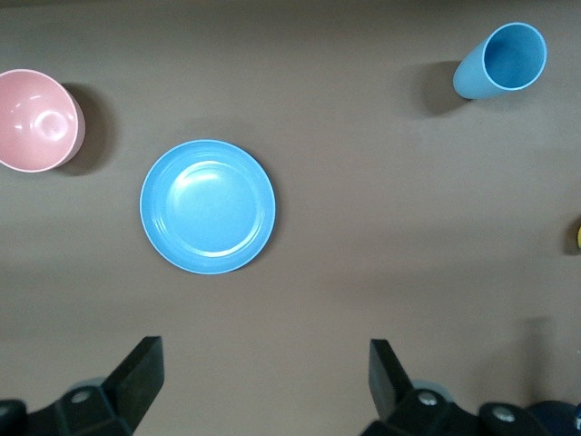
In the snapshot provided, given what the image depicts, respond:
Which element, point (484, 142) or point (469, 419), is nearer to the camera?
point (469, 419)

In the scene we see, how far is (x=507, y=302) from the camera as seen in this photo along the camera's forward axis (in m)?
0.565

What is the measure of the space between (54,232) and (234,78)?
0.366m

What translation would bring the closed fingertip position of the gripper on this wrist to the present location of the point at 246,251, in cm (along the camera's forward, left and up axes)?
(37.3, 6.0, 1.1)

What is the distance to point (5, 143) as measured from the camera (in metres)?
0.490

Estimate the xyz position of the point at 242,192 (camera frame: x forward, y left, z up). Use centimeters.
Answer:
(53.3, 7.6, 4.1)

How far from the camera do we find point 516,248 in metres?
0.555

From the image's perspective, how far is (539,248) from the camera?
555 millimetres

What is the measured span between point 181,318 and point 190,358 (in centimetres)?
6.9

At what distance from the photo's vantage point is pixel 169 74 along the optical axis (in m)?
0.517

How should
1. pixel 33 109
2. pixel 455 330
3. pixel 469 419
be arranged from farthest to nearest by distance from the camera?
pixel 455 330, pixel 33 109, pixel 469 419

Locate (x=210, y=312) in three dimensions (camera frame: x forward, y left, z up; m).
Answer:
(0.561, 0.132, -0.148)

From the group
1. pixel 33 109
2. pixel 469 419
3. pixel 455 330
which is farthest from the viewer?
pixel 455 330

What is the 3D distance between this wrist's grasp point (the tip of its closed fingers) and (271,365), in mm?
448

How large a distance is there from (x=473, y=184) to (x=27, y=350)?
29.89 inches

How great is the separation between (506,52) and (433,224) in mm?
255

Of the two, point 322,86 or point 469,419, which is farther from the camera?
point 322,86

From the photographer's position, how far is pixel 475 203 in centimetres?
54.6

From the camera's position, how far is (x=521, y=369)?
1.902ft

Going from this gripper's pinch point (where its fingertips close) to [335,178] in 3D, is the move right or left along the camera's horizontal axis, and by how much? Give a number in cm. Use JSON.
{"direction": "right", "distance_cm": 7.6}

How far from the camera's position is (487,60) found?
49.7 cm

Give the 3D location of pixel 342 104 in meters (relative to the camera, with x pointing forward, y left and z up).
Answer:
(0.526, -0.075, 0.172)

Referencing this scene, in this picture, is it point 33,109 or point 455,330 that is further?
point 455,330

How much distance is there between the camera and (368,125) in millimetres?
530

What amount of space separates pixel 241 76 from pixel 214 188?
0.560 feet

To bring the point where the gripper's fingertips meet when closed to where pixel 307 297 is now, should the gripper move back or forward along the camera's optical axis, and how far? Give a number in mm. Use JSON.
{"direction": "forward", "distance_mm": 396}

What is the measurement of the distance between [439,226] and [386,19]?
32.1cm
